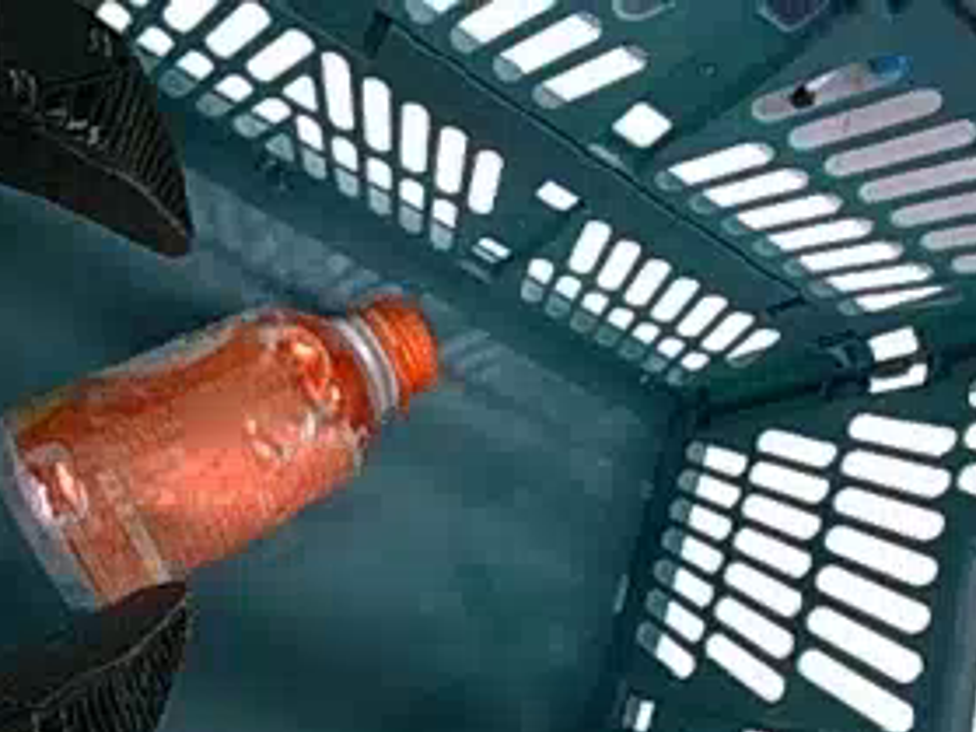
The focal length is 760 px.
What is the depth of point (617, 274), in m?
0.277
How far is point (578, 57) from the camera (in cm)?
19.2
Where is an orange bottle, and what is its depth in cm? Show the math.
Pixel: (166, 457)
Edges: (21, 528), (432, 342)
Size in pixels = √((432 − 21)² + (528 − 342)²) = 451 px
Physical size ≈ 13.1 cm
Depth = focal length × physical size ÷ size in pixels = 760 × 13.1 ÷ 451 = 22.1 cm
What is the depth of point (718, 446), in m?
0.324
